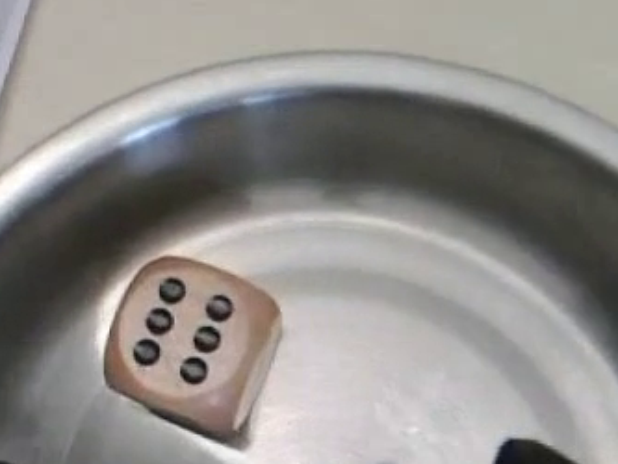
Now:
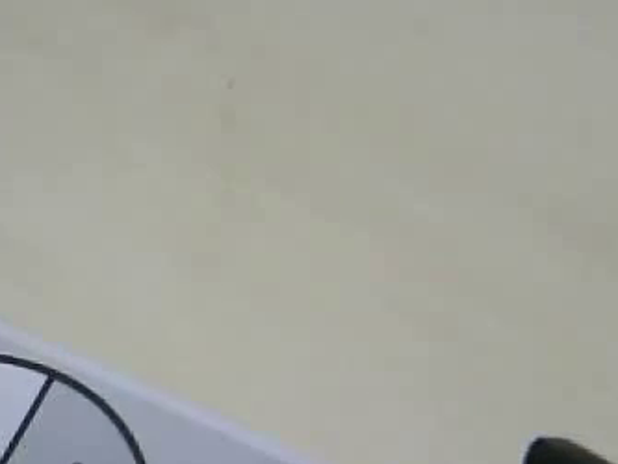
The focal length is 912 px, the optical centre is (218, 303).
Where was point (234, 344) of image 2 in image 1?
out of view
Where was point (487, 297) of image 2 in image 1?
out of view
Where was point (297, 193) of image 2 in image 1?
out of view
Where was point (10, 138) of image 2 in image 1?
out of view
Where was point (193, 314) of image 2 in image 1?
out of view
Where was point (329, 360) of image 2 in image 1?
out of view
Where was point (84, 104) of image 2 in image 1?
out of view
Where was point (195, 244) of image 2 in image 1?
out of view
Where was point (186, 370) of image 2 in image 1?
out of view
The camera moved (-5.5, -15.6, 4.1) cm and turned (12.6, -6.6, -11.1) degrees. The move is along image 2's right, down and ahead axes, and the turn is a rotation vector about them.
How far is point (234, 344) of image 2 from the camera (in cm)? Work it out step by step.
Match in image 1: out of view, so can't triangulate
Depth ≈ 25.1 cm
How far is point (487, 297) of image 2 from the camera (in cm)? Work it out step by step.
Match in image 1: out of view, so can't triangulate
Depth ≈ 24.9 cm
